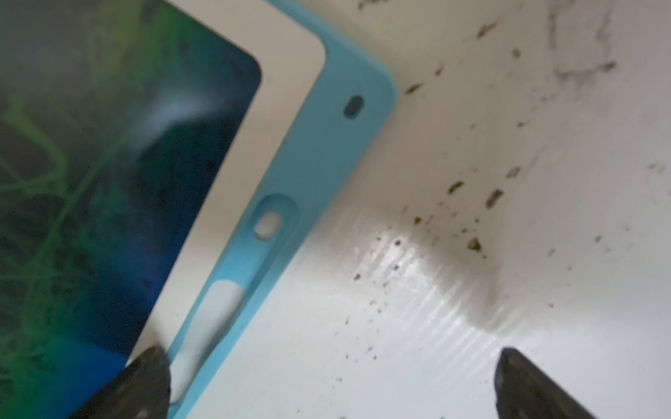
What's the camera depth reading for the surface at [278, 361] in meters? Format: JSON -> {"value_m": 0.108}
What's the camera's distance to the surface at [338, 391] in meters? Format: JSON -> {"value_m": 0.117}
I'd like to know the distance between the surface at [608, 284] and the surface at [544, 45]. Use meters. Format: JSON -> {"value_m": 0.071}
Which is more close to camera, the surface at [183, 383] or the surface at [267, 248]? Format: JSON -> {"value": "surface at [267, 248]"}
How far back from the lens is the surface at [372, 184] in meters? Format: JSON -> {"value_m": 0.078}
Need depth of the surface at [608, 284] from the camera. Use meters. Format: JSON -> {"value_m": 0.098}
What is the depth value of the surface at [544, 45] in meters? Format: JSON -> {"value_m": 0.064}
